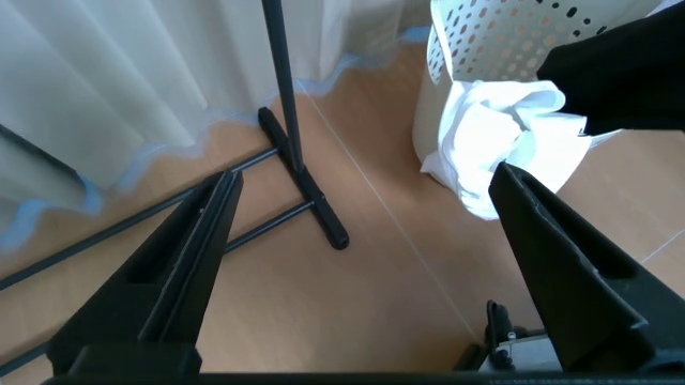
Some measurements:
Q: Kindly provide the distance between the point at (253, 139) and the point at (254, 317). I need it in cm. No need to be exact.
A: 43 cm
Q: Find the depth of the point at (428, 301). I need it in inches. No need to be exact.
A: 29 in
